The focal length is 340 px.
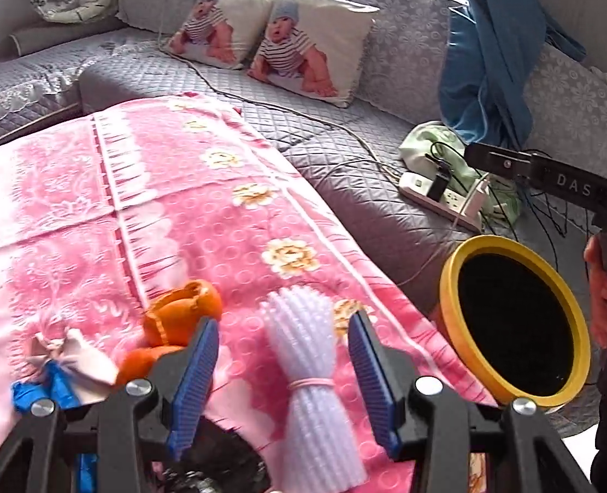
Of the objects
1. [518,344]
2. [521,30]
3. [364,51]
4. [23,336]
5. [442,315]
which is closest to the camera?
[23,336]

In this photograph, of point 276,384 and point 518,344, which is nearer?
point 276,384

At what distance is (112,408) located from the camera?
0.215 feet

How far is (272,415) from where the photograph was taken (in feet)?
0.70

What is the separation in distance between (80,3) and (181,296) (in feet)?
6.98

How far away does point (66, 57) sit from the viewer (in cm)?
107.4

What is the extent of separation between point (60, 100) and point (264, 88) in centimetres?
82.3

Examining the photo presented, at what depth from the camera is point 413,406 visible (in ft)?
0.25

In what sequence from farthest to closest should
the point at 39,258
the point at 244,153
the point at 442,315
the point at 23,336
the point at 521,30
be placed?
the point at 521,30, the point at 244,153, the point at 442,315, the point at 39,258, the point at 23,336

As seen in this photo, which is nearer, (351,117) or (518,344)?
(518,344)

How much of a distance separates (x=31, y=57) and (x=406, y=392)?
1985mm

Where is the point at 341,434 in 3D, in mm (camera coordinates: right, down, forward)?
(24, 114, 181)

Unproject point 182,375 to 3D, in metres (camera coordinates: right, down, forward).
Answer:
(-0.034, 0.037, 0.086)

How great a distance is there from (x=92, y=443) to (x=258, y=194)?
319 mm

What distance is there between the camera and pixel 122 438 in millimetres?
57

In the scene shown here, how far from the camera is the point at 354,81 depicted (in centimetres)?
99.3

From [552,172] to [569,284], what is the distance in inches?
26.40

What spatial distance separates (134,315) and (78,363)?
0.242 ft

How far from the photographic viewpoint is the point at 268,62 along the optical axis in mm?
1011

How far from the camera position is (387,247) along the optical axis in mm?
628

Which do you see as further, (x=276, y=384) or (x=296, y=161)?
(x=296, y=161)

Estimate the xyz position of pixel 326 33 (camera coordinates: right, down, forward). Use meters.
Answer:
(0.084, -0.680, 0.917)

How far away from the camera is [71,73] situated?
0.97 metres
